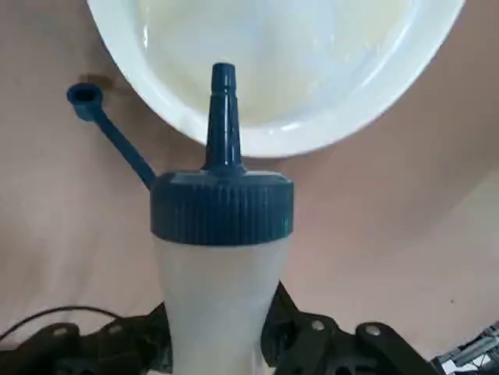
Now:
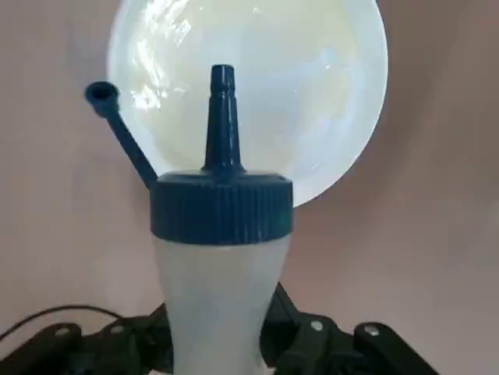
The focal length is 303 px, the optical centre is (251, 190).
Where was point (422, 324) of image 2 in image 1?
[367, 288]
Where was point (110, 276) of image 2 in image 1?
[38, 200]
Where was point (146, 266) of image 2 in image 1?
[91, 194]
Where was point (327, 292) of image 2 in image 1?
[294, 250]
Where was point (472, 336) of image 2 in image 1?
[402, 300]
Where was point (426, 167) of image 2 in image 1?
[435, 137]
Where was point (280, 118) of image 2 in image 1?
[309, 32]
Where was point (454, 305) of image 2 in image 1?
[400, 274]
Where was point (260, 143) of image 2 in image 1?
[276, 61]
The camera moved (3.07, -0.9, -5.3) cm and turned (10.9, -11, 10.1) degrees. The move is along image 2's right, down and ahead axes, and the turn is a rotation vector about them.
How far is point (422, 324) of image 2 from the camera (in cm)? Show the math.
Same point in image 1: (367, 288)
Lens distortion: small
Without the rotation = (367, 288) rotated by (-10.9, 11, -10.1) degrees = (479, 339)
Parallax in x = 479 - 422 = 57 px
Pixels from centre = 479 - 251 = 228 px
Depth = (focal length · move right - pixels from centre · move ahead) / parallax = (303 · 3.07 - 228 · (-5.3)) / 57 = (930.21 - (-1208.4)) / 57 = 2138.61 / 57 = 37.5 cm
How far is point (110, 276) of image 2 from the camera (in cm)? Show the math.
Same point in image 1: (38, 200)
Lens distortion: small
Without the rotation = (38, 200) rotated by (-10.9, 11, -10.1) degrees = (119, 285)
Parallax in x = 119 - 110 = 9 px, too small to triangulate
Estimated depth ≈ 26.3 cm
